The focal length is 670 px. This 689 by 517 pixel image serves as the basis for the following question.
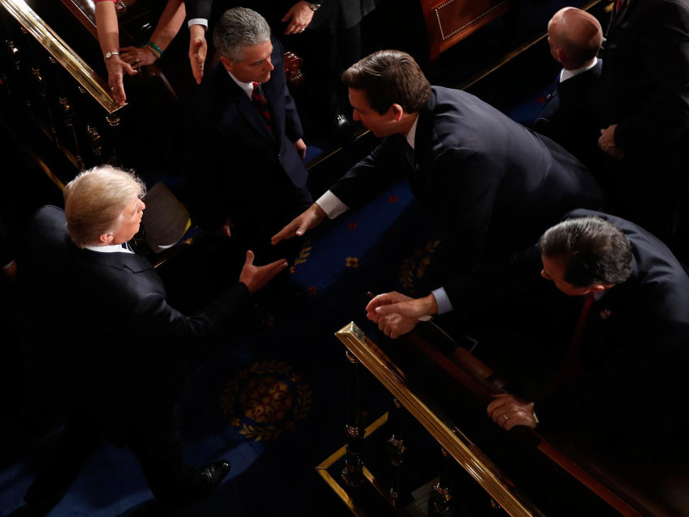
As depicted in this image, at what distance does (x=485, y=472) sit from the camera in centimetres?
185

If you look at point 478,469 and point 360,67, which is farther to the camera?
point 360,67

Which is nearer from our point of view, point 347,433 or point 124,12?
point 347,433

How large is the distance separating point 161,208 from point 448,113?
5.51 feet

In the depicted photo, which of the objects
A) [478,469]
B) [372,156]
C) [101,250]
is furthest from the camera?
[372,156]

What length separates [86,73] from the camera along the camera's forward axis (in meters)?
2.90

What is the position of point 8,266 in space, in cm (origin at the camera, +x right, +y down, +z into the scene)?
(-145, 4, 286)

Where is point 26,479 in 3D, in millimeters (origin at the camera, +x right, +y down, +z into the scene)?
(-1416, 983, 2951)

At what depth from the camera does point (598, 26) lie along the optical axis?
297cm

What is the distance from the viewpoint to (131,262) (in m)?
2.29

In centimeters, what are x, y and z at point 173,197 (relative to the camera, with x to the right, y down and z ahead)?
(-89, -32, 348)

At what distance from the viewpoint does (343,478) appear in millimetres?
2770

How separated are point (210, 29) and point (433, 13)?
1.34 meters

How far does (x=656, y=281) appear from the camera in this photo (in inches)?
78.4

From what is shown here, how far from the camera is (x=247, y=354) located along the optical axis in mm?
3372

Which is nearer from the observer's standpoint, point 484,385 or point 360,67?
point 484,385

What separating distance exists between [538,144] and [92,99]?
204 cm

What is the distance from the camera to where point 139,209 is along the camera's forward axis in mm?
2355

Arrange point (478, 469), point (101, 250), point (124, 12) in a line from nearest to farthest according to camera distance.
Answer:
point (478, 469) < point (101, 250) < point (124, 12)

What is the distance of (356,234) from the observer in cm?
384

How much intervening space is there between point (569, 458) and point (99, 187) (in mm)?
1655

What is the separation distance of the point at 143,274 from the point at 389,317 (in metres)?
0.89

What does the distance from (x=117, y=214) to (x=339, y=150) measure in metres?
1.92
